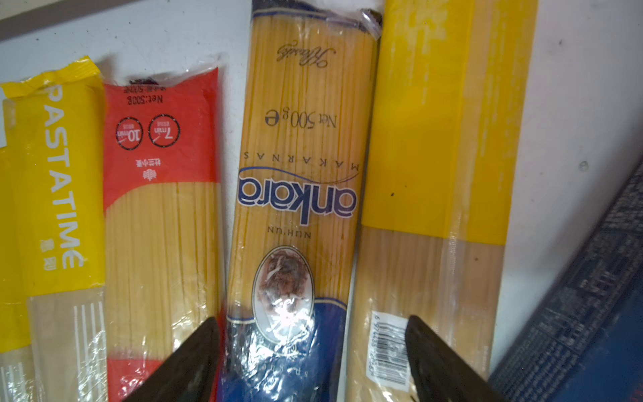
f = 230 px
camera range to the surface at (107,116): 0.155 m.
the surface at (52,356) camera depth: 0.168 m.
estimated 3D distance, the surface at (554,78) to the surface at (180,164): 0.244 m.
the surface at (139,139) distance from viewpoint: 0.151 m.
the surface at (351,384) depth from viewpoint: 0.147 m.
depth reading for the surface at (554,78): 0.140 m.
